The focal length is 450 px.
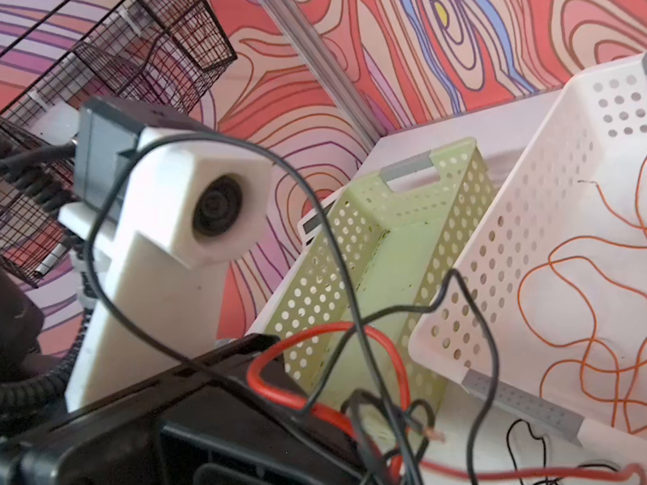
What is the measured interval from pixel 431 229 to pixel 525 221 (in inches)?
7.21

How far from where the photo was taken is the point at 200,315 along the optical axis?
0.522 ft

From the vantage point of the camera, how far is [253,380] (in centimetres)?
14.7

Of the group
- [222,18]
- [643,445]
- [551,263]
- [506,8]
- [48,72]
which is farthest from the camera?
[222,18]

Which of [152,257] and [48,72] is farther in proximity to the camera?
[48,72]

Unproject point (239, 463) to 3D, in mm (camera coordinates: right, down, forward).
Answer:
(-23, 59, 129)

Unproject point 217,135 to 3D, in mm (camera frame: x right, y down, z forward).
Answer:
(-28, -28, 139)

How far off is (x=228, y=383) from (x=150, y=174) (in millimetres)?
65

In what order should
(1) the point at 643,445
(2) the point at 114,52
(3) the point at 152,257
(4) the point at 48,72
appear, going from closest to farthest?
(3) the point at 152,257 → (1) the point at 643,445 → (4) the point at 48,72 → (2) the point at 114,52

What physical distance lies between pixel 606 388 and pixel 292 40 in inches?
29.74

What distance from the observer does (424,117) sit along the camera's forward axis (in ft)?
2.657

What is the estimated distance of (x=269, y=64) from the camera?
0.829 meters

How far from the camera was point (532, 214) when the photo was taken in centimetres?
36.8

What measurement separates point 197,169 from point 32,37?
2.204ft

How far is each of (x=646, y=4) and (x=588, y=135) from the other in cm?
19.0

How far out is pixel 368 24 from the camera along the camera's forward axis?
0.751 meters

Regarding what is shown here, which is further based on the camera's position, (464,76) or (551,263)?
(464,76)

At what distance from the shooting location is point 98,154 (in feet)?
0.448

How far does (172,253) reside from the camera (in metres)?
0.131

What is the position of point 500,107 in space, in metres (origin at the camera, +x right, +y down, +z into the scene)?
(0.257, -0.183, 0.628)

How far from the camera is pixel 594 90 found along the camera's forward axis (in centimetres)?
37.8

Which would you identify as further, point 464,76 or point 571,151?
point 464,76

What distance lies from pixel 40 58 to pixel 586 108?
26.12 inches
